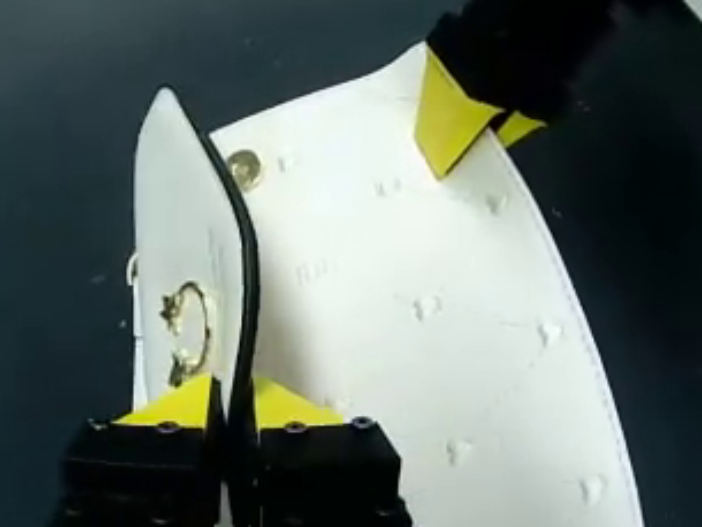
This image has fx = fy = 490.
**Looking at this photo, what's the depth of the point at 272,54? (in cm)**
approx. 26.7 centimeters

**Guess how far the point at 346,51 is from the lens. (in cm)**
approx. 25.6 centimeters

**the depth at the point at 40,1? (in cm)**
approx. 38.1 centimeters

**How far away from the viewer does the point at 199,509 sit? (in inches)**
approx. 2.9 inches

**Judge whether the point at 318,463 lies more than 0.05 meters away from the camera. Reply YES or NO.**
YES

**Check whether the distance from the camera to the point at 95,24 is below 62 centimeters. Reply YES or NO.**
YES

